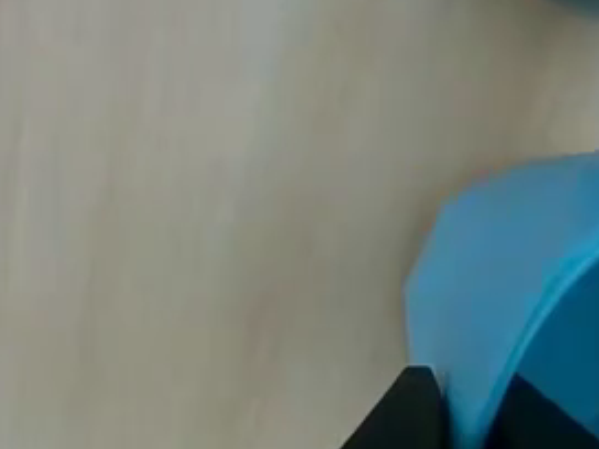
Operator: What distance is the spot at pixel (441, 122) from the camera at?
Robot: Approximately 0.184 meters.
Operator: The spot at pixel (269, 97): less than 0.08 meters from camera? Write 1 for yes and 0 for no.
Robot: 0
Operator: Estimate the distance from the camera to the spot at pixel (177, 51).
Robot: Approximately 0.175 meters.
Operator: The spot at pixel (478, 443) is how far from the camera?
Robot: Approximately 0.078 meters.
Operator: Report the depth value at the spot at pixel (183, 16).
Robot: Approximately 0.176 meters.
